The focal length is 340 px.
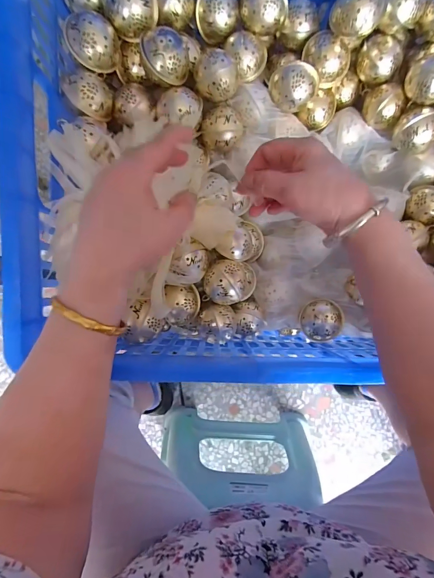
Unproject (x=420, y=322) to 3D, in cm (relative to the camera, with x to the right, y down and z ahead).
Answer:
(15.3, 2.6, 25.1)

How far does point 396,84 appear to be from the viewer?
456mm

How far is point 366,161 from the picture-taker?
50.6 cm

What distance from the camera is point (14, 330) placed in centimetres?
31.0

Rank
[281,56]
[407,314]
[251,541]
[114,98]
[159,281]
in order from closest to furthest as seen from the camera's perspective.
[251,541] < [407,314] < [159,281] < [114,98] < [281,56]

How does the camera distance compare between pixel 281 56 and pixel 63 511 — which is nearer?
pixel 63 511

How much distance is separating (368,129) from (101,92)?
0.352 m

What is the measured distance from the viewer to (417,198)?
469 millimetres

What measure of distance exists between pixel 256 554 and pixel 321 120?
1.637 feet

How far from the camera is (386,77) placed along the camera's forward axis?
0.457 m

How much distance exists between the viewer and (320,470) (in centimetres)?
71.0

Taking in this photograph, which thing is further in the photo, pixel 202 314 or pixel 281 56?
pixel 281 56

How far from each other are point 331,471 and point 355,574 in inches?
23.96

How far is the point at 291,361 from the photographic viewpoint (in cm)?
33.3

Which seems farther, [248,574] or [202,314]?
[202,314]

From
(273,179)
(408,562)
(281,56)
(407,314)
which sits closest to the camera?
(408,562)

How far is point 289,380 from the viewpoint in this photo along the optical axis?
0.314 meters

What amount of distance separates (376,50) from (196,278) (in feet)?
1.206

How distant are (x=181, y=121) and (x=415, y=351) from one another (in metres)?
0.350

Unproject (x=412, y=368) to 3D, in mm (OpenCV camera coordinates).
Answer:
(150, 62, 256)

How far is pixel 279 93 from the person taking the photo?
43.8 cm

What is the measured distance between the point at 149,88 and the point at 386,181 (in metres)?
0.349

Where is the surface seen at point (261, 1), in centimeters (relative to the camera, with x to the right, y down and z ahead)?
(5.1, -32.9, 40.9)
